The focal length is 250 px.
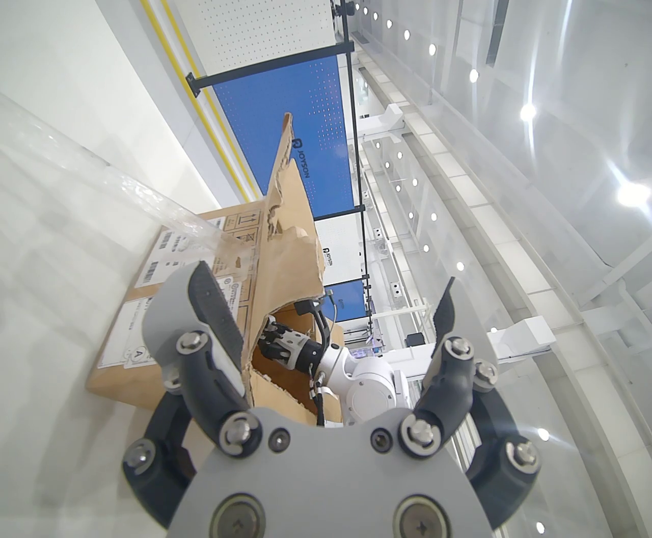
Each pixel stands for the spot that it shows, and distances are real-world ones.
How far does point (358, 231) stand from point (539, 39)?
16.079 ft

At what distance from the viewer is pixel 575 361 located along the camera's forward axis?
385.8 cm

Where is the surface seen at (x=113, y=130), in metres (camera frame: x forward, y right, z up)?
(0.293, -0.281, 0.178)

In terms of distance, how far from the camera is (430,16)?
19.855 ft

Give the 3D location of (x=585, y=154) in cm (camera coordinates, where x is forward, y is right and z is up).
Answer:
(366.8, 419.6, 190.7)

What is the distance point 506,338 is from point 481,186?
3.638 metres

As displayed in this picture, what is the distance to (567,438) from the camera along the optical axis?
3826 millimetres

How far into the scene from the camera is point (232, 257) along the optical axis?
254 mm

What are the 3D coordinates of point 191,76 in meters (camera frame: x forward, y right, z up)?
(1.648, -1.004, 1.379)

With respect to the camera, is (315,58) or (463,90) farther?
(463,90)

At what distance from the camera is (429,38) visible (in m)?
6.561

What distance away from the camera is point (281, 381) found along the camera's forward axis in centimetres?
48.7

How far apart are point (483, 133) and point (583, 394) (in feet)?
18.879

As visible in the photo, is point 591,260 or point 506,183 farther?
point 506,183

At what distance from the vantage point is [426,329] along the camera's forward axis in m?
6.808

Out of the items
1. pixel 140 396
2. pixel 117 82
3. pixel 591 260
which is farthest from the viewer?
pixel 591 260

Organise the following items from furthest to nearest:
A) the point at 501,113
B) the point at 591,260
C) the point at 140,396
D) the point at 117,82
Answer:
1. the point at 501,113
2. the point at 591,260
3. the point at 117,82
4. the point at 140,396

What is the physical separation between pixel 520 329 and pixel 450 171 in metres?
4.155

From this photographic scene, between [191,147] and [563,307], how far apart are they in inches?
243.16

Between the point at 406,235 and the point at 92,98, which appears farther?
the point at 406,235

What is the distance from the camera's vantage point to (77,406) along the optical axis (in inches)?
7.84

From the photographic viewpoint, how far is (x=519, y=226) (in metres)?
5.182

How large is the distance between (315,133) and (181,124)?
1.054 metres
